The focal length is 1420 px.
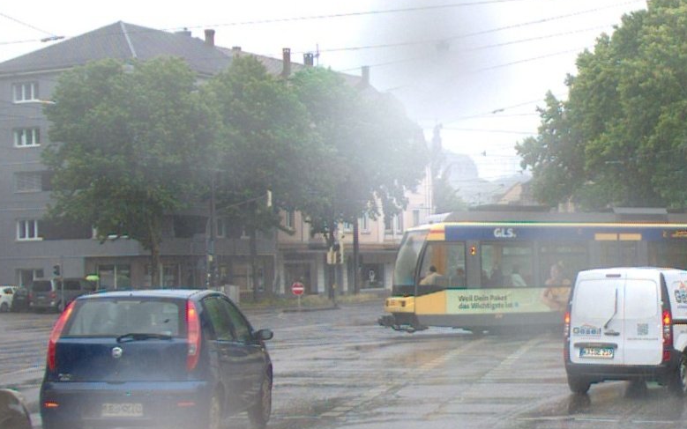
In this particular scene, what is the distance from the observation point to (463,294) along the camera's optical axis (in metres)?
38.8

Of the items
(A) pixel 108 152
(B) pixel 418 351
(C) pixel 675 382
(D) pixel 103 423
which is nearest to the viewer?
(D) pixel 103 423

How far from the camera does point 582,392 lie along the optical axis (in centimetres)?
2038

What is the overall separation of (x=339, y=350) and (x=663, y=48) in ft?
114

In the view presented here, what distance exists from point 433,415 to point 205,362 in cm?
463

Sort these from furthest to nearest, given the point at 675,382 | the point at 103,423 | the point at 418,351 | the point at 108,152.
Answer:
the point at 108,152 > the point at 418,351 > the point at 675,382 > the point at 103,423

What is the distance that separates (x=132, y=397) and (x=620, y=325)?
8773 millimetres

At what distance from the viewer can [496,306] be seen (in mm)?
39116

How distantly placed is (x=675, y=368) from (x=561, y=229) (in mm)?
20769

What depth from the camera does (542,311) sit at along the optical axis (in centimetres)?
3959

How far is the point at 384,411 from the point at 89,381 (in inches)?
216

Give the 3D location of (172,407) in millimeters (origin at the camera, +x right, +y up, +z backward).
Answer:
(-1529, -1664, -13108)

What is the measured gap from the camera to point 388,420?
1637cm

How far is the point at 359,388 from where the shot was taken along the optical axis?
69.8ft

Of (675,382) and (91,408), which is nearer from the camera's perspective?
(91,408)

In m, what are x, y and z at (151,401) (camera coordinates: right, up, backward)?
(-1.71, -1.60, -13.07)

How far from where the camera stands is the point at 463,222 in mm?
39210

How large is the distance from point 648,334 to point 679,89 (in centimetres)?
4428

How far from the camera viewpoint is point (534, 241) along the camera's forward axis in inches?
1563

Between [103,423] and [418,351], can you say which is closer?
[103,423]

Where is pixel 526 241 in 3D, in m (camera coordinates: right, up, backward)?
(5.05, -0.71, -39.45)

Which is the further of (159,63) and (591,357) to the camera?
(159,63)

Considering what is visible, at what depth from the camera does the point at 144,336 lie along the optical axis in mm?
13203
